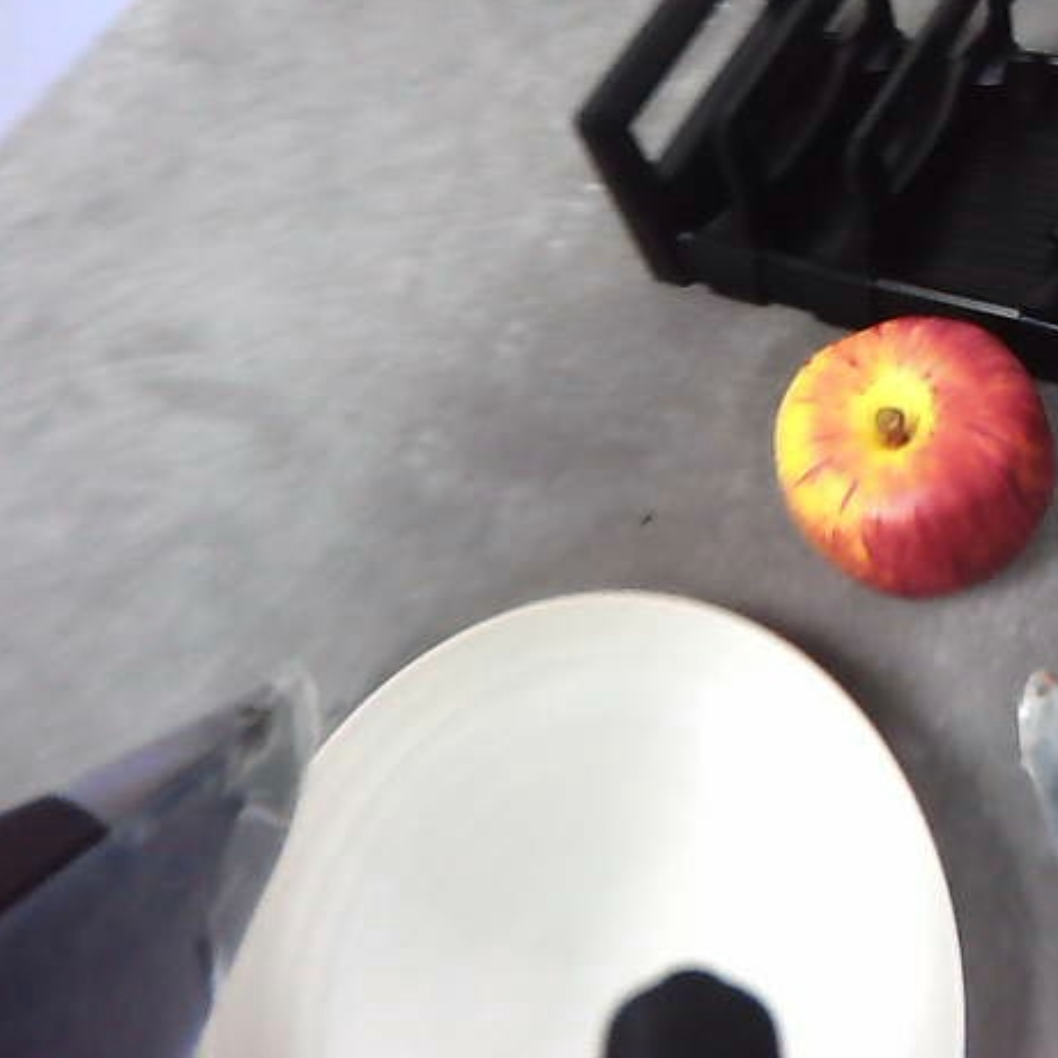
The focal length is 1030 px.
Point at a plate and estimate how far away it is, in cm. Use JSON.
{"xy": [615, 792], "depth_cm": 30.1}
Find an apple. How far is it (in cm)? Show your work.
Location: (916, 458)
Edge pixels: (865, 332), (967, 586)
Size in the image = √((967 - 865)² + (586 - 332)²) = 274 px
Actual size ≈ 7.1 cm
Distance = focal length × actual size / size in the image = 1030 × 7.1 / 274 = 26.7 cm
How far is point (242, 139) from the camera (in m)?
0.541
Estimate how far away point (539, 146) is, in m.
0.455
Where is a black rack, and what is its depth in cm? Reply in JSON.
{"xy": [865, 173], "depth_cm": 29.3}
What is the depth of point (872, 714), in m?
0.287
